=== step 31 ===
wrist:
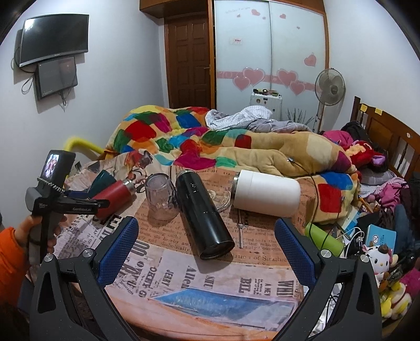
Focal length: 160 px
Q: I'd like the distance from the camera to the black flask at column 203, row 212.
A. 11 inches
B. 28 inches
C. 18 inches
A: A
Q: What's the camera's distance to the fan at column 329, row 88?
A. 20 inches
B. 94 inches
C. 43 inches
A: C
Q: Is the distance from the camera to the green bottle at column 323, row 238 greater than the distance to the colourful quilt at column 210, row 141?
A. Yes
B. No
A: B
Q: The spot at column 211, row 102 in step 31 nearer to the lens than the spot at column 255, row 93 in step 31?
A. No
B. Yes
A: A
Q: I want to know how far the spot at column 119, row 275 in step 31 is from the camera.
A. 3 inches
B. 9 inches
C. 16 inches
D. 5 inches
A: B
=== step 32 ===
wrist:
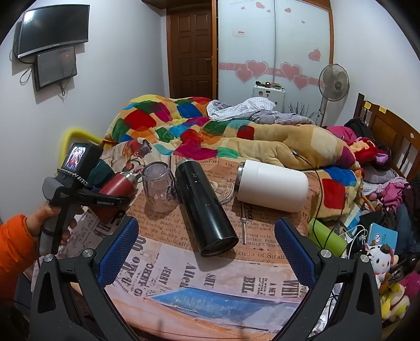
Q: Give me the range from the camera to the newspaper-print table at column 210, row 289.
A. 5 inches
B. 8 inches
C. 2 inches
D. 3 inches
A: B
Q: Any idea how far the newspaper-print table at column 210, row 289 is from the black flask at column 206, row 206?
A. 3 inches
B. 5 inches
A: B
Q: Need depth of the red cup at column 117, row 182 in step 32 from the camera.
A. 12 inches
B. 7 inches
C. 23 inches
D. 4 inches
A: A
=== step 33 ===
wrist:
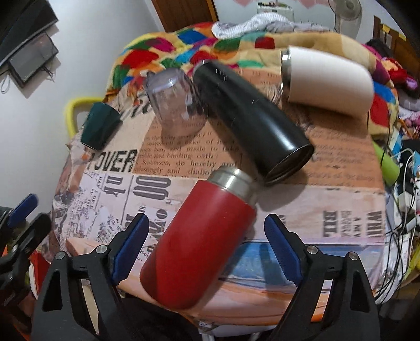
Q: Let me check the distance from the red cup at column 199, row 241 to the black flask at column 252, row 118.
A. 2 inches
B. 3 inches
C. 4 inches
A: C
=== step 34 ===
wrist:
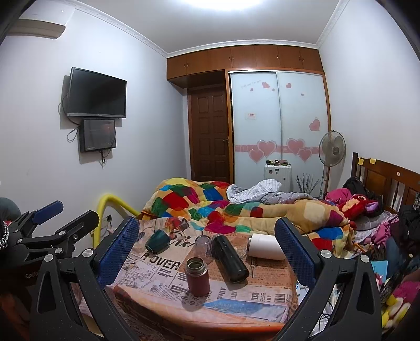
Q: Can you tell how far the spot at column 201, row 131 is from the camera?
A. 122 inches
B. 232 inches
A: A
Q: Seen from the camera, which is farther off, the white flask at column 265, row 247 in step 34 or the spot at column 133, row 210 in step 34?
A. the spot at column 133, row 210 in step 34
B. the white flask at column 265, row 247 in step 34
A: A
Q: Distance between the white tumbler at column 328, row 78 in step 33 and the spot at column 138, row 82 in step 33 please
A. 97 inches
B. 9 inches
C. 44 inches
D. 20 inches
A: D
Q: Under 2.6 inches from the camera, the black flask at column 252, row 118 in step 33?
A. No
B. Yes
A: A
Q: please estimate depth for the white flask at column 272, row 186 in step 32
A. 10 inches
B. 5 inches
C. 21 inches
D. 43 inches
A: A
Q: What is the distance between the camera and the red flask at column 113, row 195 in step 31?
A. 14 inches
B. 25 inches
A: A
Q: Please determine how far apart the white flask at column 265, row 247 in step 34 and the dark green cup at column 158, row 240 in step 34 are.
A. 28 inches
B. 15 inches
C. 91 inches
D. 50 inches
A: B
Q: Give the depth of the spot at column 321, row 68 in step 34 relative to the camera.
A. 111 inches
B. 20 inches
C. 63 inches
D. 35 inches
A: C
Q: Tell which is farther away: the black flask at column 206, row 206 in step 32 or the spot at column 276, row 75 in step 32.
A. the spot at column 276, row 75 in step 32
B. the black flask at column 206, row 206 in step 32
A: A
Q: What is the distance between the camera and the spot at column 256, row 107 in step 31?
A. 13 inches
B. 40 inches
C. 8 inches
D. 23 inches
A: B
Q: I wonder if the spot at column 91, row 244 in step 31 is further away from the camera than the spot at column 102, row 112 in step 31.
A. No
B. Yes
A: A
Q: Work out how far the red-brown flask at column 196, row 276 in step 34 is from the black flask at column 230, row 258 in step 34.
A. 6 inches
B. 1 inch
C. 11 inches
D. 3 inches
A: A
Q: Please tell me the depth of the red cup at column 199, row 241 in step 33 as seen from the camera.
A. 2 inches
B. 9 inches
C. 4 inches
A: C
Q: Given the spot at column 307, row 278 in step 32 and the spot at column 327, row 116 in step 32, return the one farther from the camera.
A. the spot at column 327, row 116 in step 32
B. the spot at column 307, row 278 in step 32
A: A
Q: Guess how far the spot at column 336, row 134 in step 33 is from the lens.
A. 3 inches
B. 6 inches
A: B
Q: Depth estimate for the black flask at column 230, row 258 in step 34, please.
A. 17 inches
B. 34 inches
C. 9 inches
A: A
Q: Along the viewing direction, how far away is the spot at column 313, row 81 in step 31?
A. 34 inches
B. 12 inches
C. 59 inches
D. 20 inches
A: C
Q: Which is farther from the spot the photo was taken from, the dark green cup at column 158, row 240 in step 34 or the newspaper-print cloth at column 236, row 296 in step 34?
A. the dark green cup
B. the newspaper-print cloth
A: A
